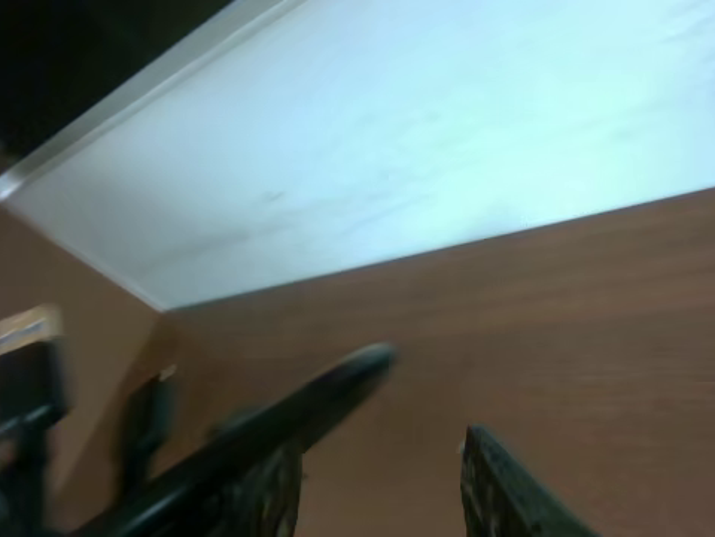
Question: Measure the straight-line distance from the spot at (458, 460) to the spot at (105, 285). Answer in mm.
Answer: Estimated: 839 mm.

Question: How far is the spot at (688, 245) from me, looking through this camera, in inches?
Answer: Looks like 18.7 in.

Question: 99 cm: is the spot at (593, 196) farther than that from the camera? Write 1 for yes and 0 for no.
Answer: 0

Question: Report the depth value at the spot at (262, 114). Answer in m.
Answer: About 0.593 m from the camera.

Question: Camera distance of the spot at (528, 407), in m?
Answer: The depth is 0.470 m.

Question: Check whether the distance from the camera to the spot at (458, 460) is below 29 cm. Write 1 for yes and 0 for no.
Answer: 0

